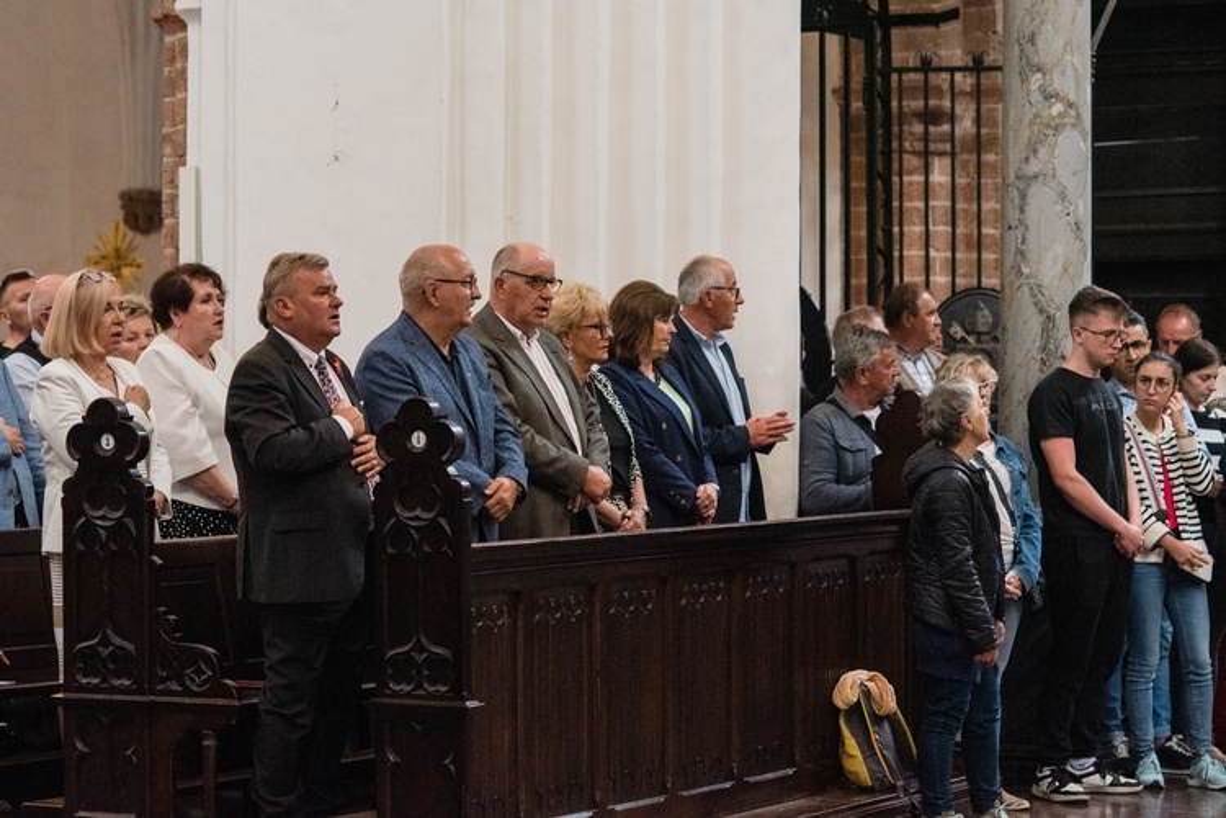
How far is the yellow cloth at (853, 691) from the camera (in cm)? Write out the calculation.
Edge pixels: (832, 691), (896, 699)
Physical size ≈ 22.0 cm
Size in the image = √((896 - 832)² + (699 - 691)²) = 64 px
Focal length ≈ 4040 px
Distance from the camera = focal length · physical size / size in the image = 4040 · 22.0 / 64 = 1388.8 cm
